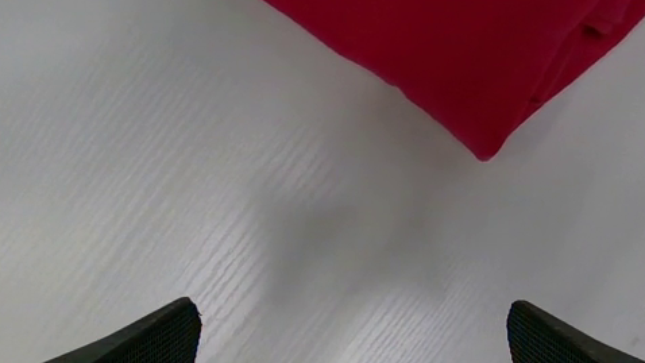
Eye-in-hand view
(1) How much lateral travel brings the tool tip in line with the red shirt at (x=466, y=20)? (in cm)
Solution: Roughly 4.0 cm to the right for the red shirt at (x=466, y=20).
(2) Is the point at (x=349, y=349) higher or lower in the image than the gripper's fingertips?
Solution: In the image, the point at (x=349, y=349) appears lower than the gripper's fingertips.
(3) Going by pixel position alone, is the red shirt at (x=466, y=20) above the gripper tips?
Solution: Yes.
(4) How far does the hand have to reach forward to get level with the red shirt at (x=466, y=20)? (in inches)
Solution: 4.0 in along the approach axis.
